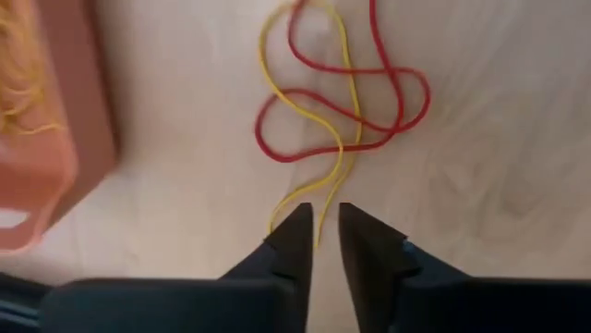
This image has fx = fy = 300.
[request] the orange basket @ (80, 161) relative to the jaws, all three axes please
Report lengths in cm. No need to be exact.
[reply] left: 11, up: 1, forward: 3
